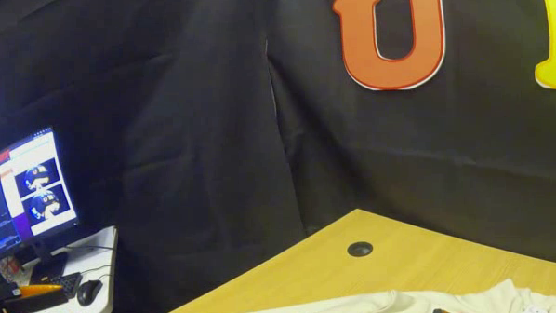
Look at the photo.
<question>Of pixel <210, 302> and pixel <189, 192>, which one is farther from the camera?</question>
<answer>Pixel <189, 192>.</answer>
<question>For this image, determine the depth of pixel <218, 24>. In m, please. A rough figure will do.</question>
<answer>0.89 metres.</answer>
<question>distance from camera to pixel <347, 283>, in m? A rough figure will do.</question>
<answer>0.49 metres.</answer>
<question>Say the depth of pixel <258, 178>. In m, please. A rough figure will do.</question>
<answer>0.99 metres.</answer>
<question>What's the as-the-crow-flies distance from pixel <163, 116> to pixel <347, 283>, in m? A rough figure will do.</question>
<answer>0.76 metres.</answer>
<question>How far off is pixel <140, 178> from whoever took this picture, in m? A rough figure will do.</question>
<answer>0.96 metres.</answer>
<question>Work out how far pixel <218, 24> is from pixel <189, 192>. In m, please. A rough figure will do.</question>
<answer>0.62 metres.</answer>
<question>Is pixel <163, 116> less than 0.7 metres from the camera?</question>
<answer>No.</answer>
